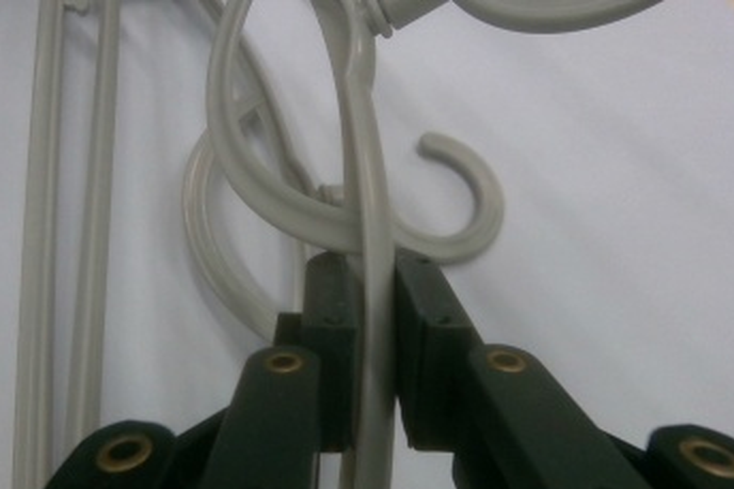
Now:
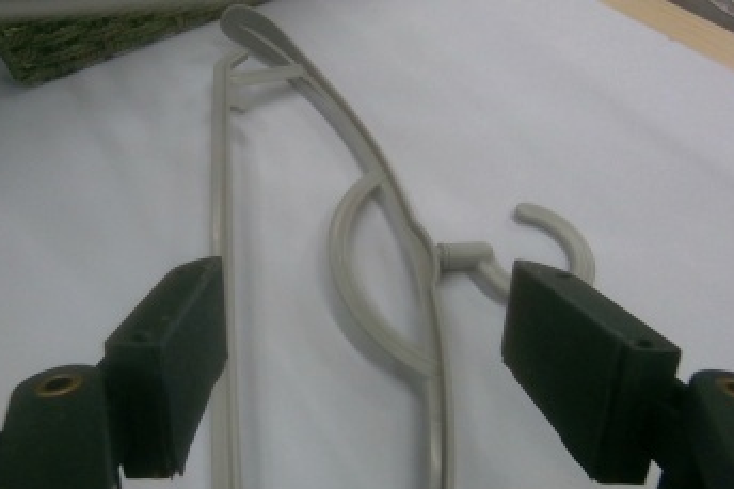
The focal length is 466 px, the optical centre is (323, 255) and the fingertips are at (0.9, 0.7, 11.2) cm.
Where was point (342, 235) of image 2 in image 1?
[204, 177]
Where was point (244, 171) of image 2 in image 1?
[87, 86]
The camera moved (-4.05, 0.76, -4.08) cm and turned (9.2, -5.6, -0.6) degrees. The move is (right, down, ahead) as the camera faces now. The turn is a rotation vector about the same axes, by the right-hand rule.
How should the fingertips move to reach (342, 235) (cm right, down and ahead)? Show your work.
In image 1: (204, 177)
Lens distortion: small
Without the rotation = (204, 177) rotated by (-9.2, 5.6, 0.6) degrees = (253, 252)
Shift in x = 253 - 342 = -89 px
Pixels from centre = 253 - 323 = -70 px
Depth = (focal length × move right - pixels from centre × move ahead) / shift = (466 × (-4.05) - (-70) × (-4.08)) / (-89) = (-1887.3 - 285.6) / (-89) = -2172.9 / (-89) = 24.4 cm
Right of the camera = (x - centre x) × depth / focal length = (342 - 323) × 24.4 / 466 = 1.0 cm
Down from the camera = (y - centre y) × depth / focal length = (235 - 255) × 24.4 / 466 = -1.0 cm
From the fingertips = (right, down, depth) - fingertips = (1.0, -1.0, 24.4) - (0.9, 0.7, 11.2) = (0.1, -1.7, 13.2) cm
Between the fingers? no
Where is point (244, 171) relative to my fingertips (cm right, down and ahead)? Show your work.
In image 1: (87, 86)
Lens distortion: small
Without the rotation = (87, 86) rotated by (-9.2, 5.6, 0.6) degrees = (151, 170)
Shift in x = 151 - 244 = -93 px
Pixels from centre = 151 - 323 = -172 px
Depth = (focal length × move right - pixels from centre × move ahead) / shift = (466 × (-4.05) - (-172) × (-4.08)) / (-93) = (-1887.3 - 701.76) / (-93) = -2589.06 / (-93) = 27.8 cm
Right of the camera = (x - centre x) × depth / focal length = (244 - 323) × 27.8 / 466 = -4.7 cm
Down from the camera = (y - centre y) × depth / focal length = (171 - 255) × 27.8 / 466 = -5.0 cm
From the fingertips = (right, down, depth) - fingertips = (-4.7, -5.0, 27.8) - (0.9, 0.7, 11.2) = (-5.6, -5.7, 16.6) cm
Between the fingers? no
